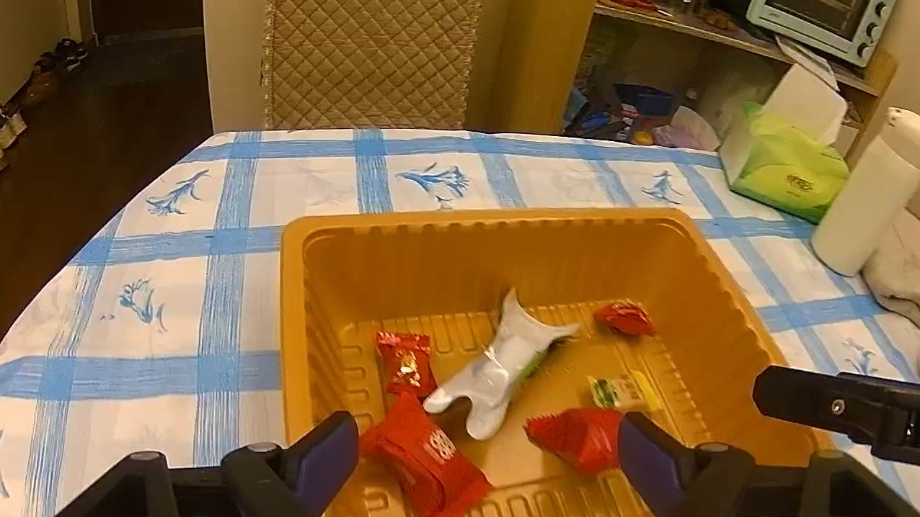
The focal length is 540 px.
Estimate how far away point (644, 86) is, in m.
1.268
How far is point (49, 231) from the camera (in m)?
1.270
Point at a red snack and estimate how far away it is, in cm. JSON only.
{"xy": [437, 476], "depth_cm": 24.4}
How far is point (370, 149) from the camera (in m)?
0.469
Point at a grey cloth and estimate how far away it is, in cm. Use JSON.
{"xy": [893, 278], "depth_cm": 45.7}
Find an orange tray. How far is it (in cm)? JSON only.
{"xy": [437, 274], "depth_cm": 33.1}
